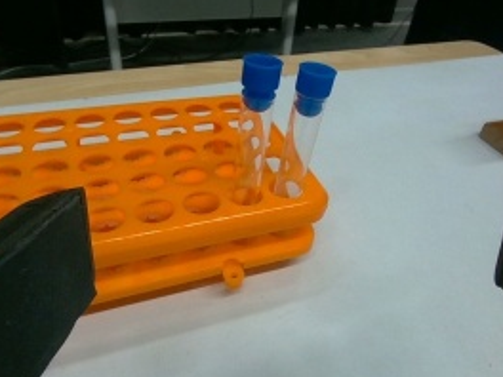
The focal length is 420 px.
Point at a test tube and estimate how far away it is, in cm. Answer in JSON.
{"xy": [315, 77], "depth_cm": 17.1}
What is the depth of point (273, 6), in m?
1.797
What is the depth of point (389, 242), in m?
0.261
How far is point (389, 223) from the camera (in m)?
0.275
